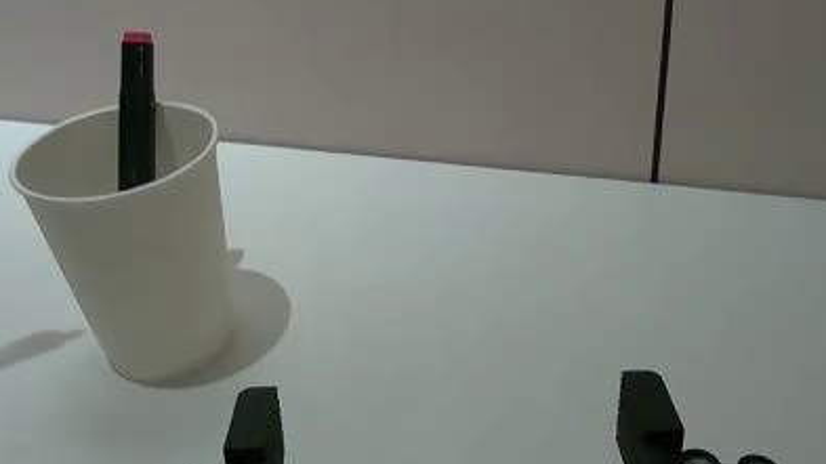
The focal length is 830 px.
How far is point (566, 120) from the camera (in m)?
0.527
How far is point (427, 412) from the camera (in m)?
0.379
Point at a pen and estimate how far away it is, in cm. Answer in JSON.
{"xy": [137, 45], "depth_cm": 39.3}
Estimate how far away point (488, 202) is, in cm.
52.2
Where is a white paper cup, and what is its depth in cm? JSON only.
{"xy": [143, 261], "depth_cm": 35.4}
